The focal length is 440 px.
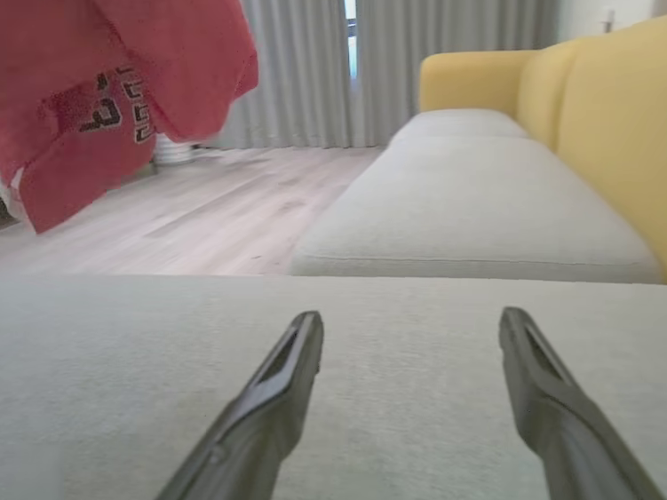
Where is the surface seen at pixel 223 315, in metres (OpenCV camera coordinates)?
(-0.094, 0.058, 0.395)

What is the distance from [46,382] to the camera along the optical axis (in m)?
0.328

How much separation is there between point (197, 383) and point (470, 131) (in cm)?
155.1

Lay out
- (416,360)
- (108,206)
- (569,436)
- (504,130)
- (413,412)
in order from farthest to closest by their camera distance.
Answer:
(108,206) → (504,130) → (416,360) → (413,412) → (569,436)

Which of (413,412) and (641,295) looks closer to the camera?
(413,412)

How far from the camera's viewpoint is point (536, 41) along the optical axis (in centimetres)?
319.3

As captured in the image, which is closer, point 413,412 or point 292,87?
point 413,412

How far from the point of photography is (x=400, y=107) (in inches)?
143.56

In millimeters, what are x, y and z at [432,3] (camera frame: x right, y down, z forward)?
(745, -1840, 3324)

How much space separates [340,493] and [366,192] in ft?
2.281

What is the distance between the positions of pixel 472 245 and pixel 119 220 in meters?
1.968

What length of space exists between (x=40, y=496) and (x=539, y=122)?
183.6cm

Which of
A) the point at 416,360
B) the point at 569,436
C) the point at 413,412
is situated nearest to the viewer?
the point at 569,436

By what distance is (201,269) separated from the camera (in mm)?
1563

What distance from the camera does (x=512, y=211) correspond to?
67.5 cm

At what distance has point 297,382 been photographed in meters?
0.088

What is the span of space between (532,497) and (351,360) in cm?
14.9

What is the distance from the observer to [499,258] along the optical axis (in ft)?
1.881

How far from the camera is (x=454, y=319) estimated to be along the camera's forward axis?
1.145ft

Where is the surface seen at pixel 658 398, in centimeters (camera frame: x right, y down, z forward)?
(20.2, 9.2, 23.7)

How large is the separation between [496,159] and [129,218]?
176.2cm

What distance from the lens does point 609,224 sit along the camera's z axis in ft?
2.068

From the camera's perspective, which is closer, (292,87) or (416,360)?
(416,360)
